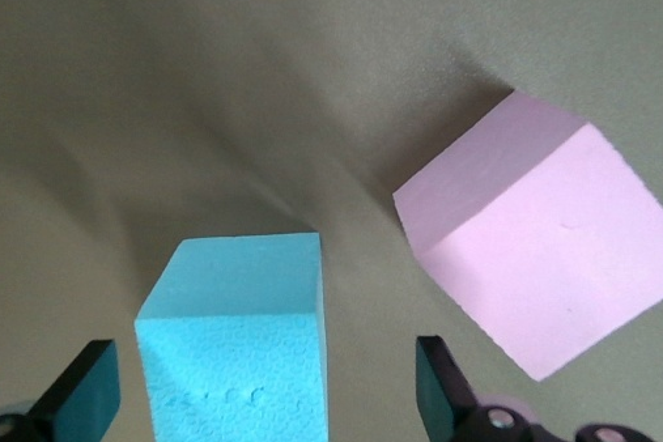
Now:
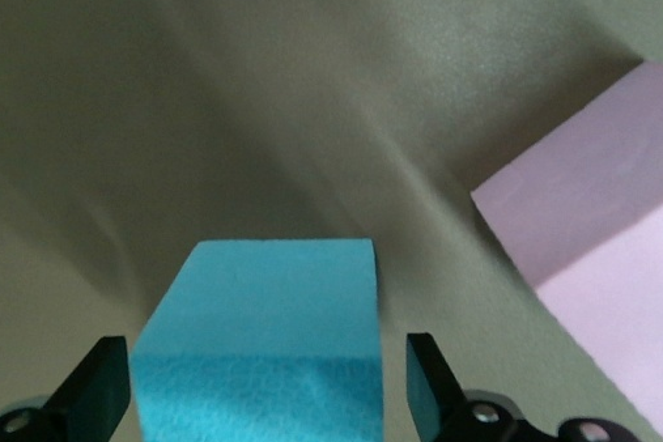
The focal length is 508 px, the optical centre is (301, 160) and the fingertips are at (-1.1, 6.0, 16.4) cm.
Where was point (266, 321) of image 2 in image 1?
[236, 294]
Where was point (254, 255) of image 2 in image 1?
[226, 248]
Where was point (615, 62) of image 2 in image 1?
[493, 91]
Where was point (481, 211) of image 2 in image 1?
[397, 207]
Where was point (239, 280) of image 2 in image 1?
[216, 267]
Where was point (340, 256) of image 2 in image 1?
[293, 246]
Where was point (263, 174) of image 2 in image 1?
[231, 181]
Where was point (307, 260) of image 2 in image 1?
[268, 250]
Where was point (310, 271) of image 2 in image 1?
[270, 258]
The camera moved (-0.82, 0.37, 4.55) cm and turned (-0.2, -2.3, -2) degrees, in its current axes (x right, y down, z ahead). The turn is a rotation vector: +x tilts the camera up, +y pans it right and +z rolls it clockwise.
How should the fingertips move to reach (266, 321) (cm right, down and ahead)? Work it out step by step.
In image 1: (236, 294)
Lens distortion: small
With the camera's turn undone = (236, 294) rotated by (0.2, 2.3, 2) degrees = (252, 290)
Shift in y = 290 - 321 = -31 px
Pixels from centre = 290 - 160 = 130 px
Depth = (focal length * move down - pixels from centre * move ahead) / shift = (508 * 0.37 - 130 * 4.55) / (-31) = (187.96 - 591.5) / (-31) = -403.54 / (-31) = 13.0 cm
Right of the camera = (x - centre x) * depth / focal length = (266 - 301) * 13.0 / 508 = -0.9 cm
Down from the camera = (y - centre y) * depth / focal length = (321 - 160) * 13.0 / 508 = 4.1 cm
Offset = (right, down, depth) - fingertips = (-0.9, 4.1, 13.0) - (-1.1, 6.0, 16.4) = (0.2, -1.9, -3.4) cm
Is that point where the fingertips would close? no
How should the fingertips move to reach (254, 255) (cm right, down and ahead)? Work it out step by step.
In image 1: (226, 248)
Lens distortion: small
With the camera's turn undone = (226, 248) rotated by (0.2, 2.3, 2) degrees = (244, 243)
Shift in y = 243 - 255 = -12 px
Pixels from centre = 243 - 160 = 83 px
Depth = (focal length * move down - pixels from centre * move ahead) / shift = (508 * 0.37 - 83 * 4.55) / (-12) = (187.96 - 377.65) / (-12) = -189.69 / (-12) = 15.8 cm
Right of the camera = (x - centre x) * depth / focal length = (254 - 301) * 15.8 / 508 = -1.5 cm
Down from the camera = (y - centre y) * depth / focal length = (255 - 160) * 15.8 / 508 = 3.0 cm
Offset = (right, down, depth) - fingertips = (-1.5, 3.0, 15.8) - (-1.1, 6.0, 16.4) = (-0.4, -3.0, -0.6) cm
Is that point where the fingertips would close? no
